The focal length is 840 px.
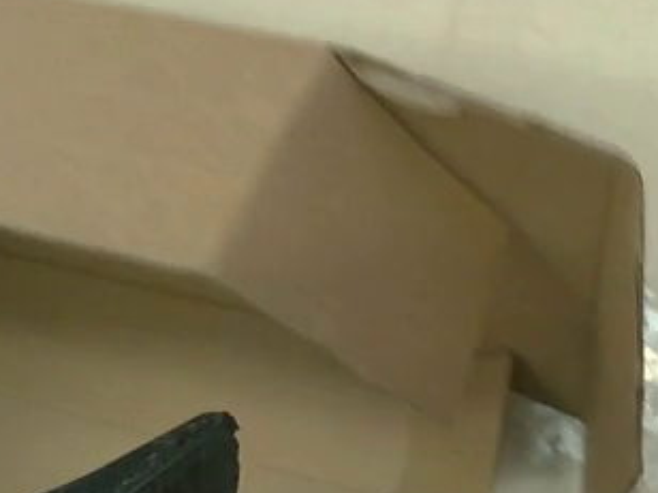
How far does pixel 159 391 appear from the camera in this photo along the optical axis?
1.202 feet

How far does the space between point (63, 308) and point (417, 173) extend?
247mm

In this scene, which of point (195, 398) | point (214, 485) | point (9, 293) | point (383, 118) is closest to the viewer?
point (214, 485)

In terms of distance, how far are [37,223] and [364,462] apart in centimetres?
19.8

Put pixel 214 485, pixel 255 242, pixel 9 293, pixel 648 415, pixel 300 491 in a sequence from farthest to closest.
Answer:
pixel 9 293 → pixel 300 491 → pixel 648 415 → pixel 255 242 → pixel 214 485

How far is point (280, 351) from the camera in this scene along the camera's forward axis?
0.352 meters

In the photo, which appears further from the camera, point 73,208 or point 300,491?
point 300,491

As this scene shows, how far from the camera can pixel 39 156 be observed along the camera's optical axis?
0.573ft

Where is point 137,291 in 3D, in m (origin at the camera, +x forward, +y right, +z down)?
(0.381, -0.081, 0.020)

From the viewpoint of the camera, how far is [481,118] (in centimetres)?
16.7

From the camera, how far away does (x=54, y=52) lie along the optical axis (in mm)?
189

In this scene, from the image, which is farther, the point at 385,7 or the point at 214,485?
the point at 385,7

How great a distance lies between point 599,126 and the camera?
0.332 m

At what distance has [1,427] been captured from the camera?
0.387 metres

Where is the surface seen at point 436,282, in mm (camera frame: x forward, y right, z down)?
(200, 26, 9)

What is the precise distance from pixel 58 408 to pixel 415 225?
244mm

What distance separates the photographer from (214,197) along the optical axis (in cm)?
16.1

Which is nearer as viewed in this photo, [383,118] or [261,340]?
[383,118]

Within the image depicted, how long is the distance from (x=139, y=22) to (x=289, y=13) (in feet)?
0.696

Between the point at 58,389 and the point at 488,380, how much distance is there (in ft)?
0.616

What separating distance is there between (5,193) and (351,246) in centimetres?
6.6

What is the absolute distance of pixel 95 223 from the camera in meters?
0.163

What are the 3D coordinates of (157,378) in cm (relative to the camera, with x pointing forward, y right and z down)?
(36.8, -7.1, 5.6)
